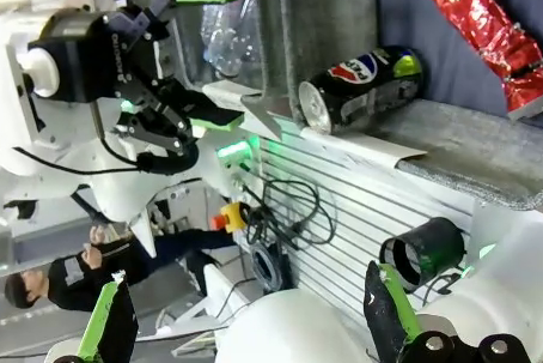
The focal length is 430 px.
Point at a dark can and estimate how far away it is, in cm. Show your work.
Pixel: (380, 80)
Endpoints: (349, 60), (374, 115)
Size in the image = sqrt((374 - 349)^2 + (115 - 60)^2) = 60 px
Real size ≈ 5.7 cm
Distance = focal length * real size / size in the image = 430 * 5.7 / 60 = 40.9 cm
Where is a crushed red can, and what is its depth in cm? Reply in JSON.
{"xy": [508, 50], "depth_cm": 27.7}
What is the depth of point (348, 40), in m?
0.431
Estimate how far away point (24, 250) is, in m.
4.703
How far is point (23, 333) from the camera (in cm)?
362.7
